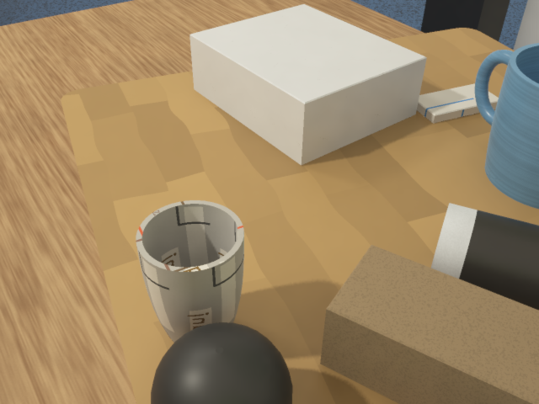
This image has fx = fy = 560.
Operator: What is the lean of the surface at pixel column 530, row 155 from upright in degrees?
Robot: 3 deg
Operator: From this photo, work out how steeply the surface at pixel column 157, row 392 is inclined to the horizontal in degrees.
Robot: 65 deg
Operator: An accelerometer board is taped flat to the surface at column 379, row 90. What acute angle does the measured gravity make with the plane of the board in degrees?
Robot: 0 deg
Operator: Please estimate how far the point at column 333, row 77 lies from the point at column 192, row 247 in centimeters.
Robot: 19.3 cm
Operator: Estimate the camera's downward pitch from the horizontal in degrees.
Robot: 38 deg
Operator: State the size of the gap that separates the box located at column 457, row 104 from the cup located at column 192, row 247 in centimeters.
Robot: 25.6 cm
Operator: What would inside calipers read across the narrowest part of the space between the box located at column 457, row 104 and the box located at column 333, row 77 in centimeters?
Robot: 0.5 cm
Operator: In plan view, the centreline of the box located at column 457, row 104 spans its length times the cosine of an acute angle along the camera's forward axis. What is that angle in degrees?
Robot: 66 deg
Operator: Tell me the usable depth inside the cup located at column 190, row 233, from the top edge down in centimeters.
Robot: 6.6 cm
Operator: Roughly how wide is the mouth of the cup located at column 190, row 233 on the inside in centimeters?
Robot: 4.3 cm
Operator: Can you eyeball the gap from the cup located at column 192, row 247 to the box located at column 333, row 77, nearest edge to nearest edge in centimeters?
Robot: 14.1 cm
